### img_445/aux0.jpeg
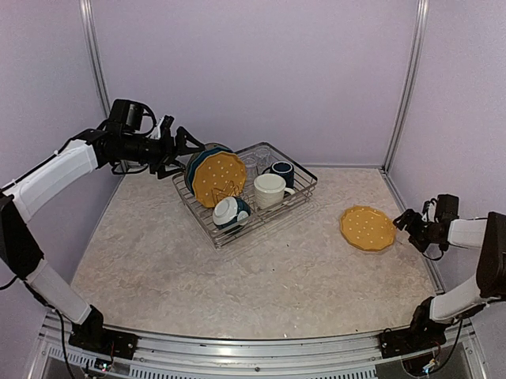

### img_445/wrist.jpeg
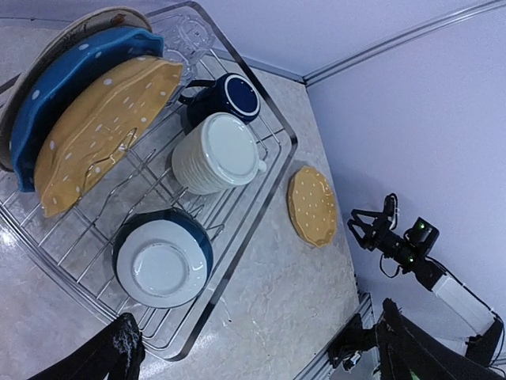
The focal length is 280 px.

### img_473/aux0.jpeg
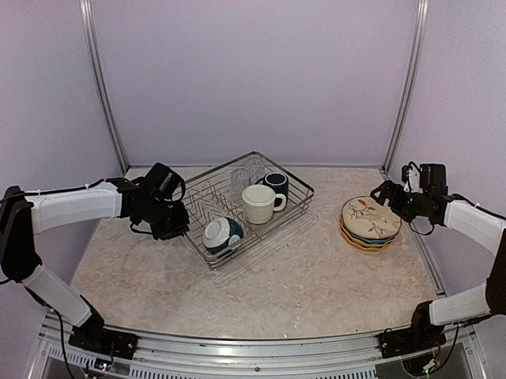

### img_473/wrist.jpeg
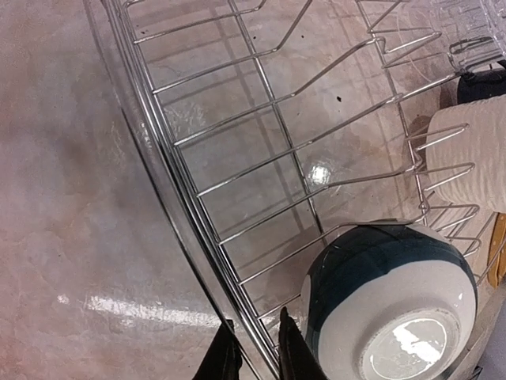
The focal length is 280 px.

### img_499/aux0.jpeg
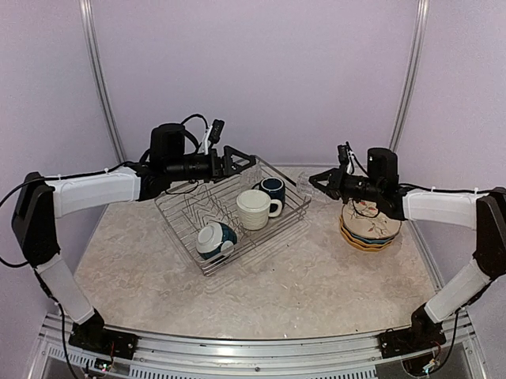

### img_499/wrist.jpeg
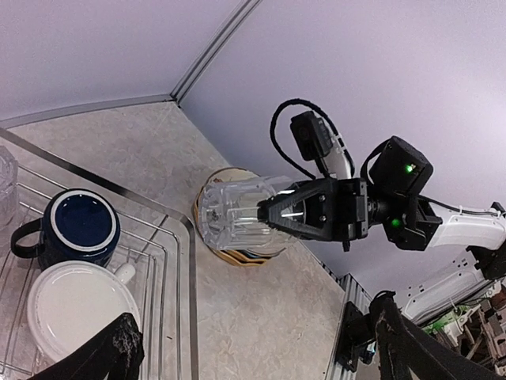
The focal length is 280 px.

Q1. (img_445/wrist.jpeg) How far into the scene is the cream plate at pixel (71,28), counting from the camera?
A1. 136 mm.

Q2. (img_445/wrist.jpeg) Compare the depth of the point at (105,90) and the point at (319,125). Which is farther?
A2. The point at (319,125).

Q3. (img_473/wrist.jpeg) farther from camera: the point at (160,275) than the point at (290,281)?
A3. No.

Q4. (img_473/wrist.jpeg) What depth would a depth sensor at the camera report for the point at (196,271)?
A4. 178 mm.

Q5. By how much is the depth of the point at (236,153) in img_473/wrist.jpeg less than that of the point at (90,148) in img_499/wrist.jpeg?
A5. 247 mm.

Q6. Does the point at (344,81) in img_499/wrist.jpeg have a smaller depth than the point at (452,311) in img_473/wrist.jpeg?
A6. No.

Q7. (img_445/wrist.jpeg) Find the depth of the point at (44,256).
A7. 251 mm.

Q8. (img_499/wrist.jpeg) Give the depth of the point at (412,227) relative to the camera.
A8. 328 mm.

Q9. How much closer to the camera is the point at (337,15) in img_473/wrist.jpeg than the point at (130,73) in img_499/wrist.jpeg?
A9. 337 mm.

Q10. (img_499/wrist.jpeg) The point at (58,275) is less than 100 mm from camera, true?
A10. No.

